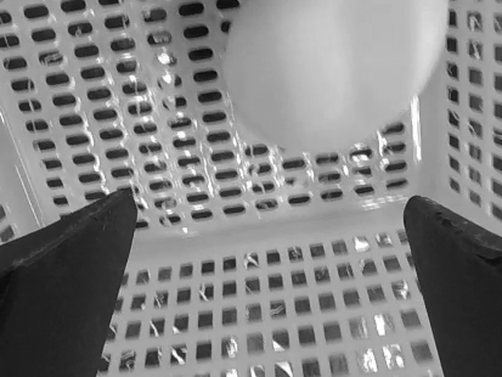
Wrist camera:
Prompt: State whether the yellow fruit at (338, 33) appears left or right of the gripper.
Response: right

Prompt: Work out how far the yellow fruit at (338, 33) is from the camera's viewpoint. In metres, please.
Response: around 0.141 m

